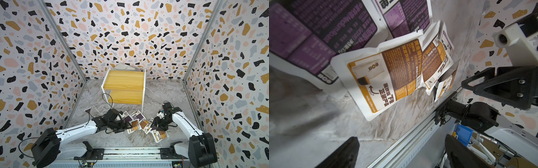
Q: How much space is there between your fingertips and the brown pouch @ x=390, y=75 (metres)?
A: 0.071
